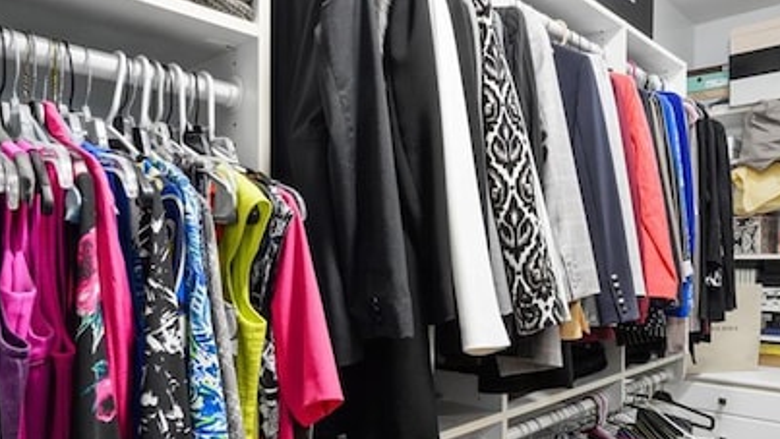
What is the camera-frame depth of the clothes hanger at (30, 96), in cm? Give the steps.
Edge pixels: (27, 37), (43, 206)
Actual span across the line of sight ~ 19.2 cm
Span in pixels = sqrt((43 - 27)**2 + (206 - 37)**2) = 170 px
Focal length ~ 630 px
Distance from the camera = focal length * actual span / span in pixels = 630 * 19.2 / 170 = 71.2 cm
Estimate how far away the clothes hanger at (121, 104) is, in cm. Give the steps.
Edge pixels: (122, 52), (120, 149)
Actual span across the line of sight ~ 12.8 cm
Span in pixels = sqrt((122 - 120)**2 + (149 - 52)**2) = 97 px
Distance from the camera = focal length * actual span / span in pixels = 630 * 12.8 / 97 = 83.1 cm
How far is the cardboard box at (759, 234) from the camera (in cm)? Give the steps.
Edge pixels: (734, 233), (778, 233)
Actual span across the line of sight ~ 20.5 cm
Span in pixels = 778 - 734 = 44 px
Distance from the camera = focal length * actual span / span in pixels = 630 * 20.5 / 44 = 293.5 cm
